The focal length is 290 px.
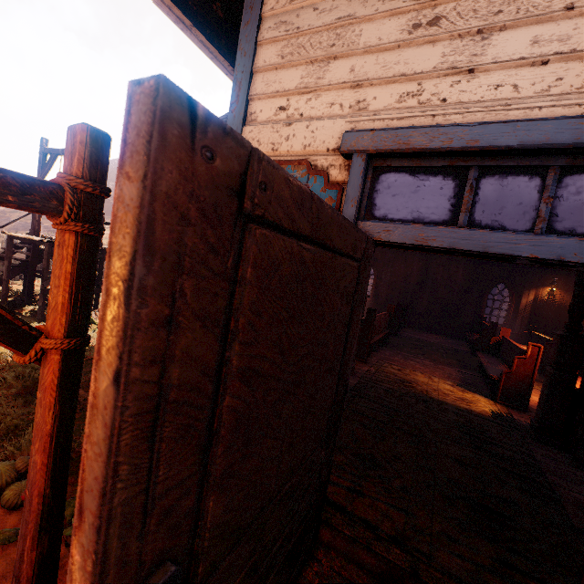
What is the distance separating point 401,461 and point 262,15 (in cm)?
444

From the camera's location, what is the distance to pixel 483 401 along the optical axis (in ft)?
18.4

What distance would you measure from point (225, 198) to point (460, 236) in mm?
1474

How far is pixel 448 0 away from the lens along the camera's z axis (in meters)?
1.72

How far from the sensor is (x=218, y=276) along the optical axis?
657 mm

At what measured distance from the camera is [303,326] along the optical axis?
113 cm

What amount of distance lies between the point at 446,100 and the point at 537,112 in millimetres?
466

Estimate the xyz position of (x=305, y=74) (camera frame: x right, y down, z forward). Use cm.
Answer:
(10, -160, 215)

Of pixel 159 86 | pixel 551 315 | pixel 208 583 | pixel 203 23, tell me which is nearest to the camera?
pixel 159 86

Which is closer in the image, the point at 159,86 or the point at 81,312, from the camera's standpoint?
the point at 159,86

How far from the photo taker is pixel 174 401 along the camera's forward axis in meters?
0.61

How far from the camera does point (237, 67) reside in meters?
2.40

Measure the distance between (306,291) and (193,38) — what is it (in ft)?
10.3

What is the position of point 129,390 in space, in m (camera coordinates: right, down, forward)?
(-0.29, 0.17, 0.51)

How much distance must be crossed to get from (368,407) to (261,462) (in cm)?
386

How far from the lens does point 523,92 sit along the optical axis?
1565 mm

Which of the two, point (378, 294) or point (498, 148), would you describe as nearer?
point (498, 148)

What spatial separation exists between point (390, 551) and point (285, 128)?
3.24 metres

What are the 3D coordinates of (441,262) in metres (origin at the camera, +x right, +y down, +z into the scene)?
(7.23, -1.44, 14.15)

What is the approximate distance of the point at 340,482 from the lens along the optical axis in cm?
277

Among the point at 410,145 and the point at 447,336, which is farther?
the point at 447,336

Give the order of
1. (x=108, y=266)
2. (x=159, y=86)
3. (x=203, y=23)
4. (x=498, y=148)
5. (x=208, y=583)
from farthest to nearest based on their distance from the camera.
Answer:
(x=203, y=23), (x=498, y=148), (x=208, y=583), (x=108, y=266), (x=159, y=86)

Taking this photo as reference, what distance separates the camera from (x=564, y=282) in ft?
39.6
